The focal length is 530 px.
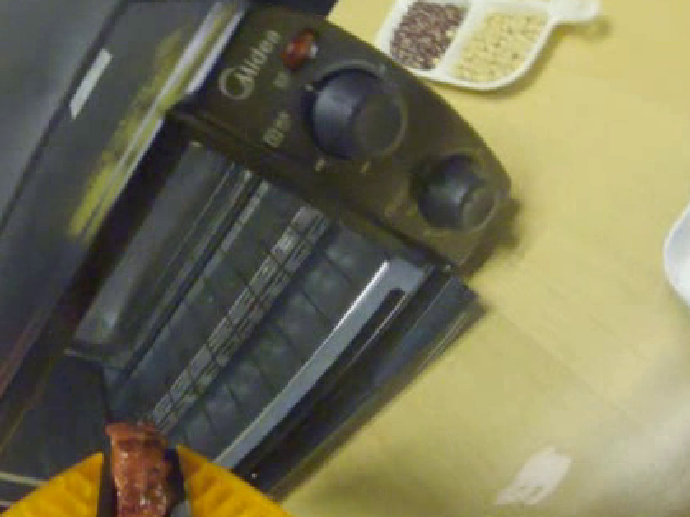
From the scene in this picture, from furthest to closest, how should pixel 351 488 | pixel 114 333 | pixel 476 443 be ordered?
pixel 114 333
pixel 351 488
pixel 476 443

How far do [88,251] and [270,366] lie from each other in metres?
0.160

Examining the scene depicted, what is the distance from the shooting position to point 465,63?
0.357 meters

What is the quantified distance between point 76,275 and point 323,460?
0.226 m

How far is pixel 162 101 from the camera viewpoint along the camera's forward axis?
0.164m

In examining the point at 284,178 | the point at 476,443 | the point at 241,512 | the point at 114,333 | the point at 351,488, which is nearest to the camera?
the point at 241,512

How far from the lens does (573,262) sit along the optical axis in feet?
0.882

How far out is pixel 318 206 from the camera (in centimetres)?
22.2

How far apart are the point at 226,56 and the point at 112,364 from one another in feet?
1.187

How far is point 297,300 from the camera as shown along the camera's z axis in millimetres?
314

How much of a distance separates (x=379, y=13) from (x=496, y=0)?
5.81 inches

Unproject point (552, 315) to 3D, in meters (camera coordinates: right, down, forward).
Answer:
(0.115, 0.033, 0.266)

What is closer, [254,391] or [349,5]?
[254,391]

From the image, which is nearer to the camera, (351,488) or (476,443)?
(476,443)

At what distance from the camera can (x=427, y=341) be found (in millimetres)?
282

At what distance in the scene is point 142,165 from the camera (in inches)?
6.57

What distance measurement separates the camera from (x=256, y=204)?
1.282 feet

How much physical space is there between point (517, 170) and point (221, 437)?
260mm

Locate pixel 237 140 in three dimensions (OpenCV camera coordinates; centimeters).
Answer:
(-3.6, -4.7, 17.9)

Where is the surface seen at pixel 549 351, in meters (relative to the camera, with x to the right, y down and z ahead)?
(0.111, 0.053, 0.258)

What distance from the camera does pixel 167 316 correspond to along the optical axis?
41.2 cm

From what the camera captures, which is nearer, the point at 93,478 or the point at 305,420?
the point at 93,478

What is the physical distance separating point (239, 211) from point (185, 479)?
0.304 metres
